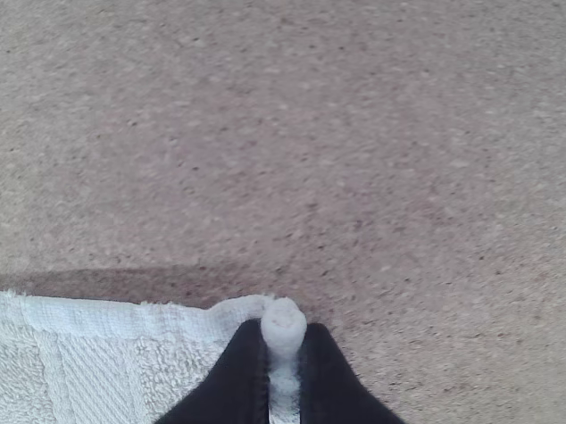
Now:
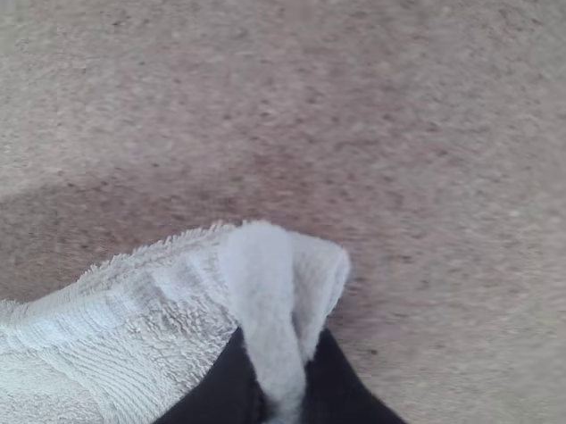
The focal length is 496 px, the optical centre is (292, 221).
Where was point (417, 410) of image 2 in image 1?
out of view
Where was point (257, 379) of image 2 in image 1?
on the gripper
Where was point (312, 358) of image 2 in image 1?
on the gripper
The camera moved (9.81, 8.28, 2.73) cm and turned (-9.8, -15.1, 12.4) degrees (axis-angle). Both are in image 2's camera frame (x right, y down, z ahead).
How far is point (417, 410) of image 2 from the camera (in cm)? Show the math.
Match in image 1: out of view, so can't triangulate
Depth ~ 10.9 cm
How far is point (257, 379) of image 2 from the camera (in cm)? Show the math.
Match in image 1: it moves with the camera, so can't triangulate
Depth ~ 6.7 cm
